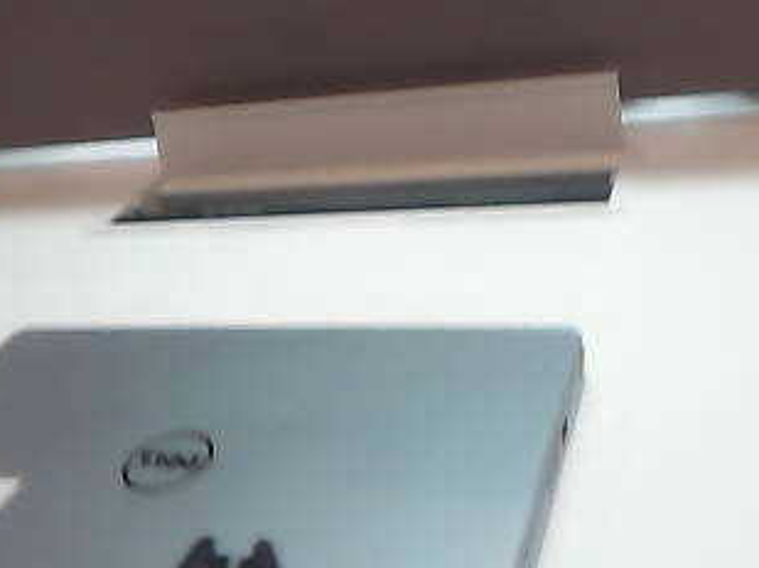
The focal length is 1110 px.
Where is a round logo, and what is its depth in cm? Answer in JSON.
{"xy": [168, 463], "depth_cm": 48.1}
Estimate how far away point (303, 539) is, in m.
0.415
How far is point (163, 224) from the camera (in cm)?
81.6
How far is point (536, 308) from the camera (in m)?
0.585
